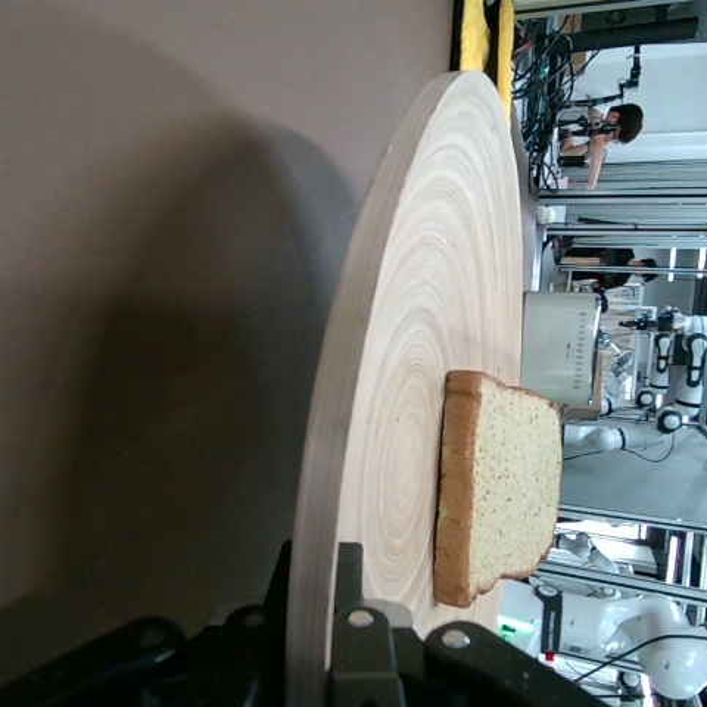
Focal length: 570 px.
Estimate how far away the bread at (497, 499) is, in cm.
29.2
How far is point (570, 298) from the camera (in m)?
1.22
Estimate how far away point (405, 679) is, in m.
0.11
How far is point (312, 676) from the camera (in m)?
0.10
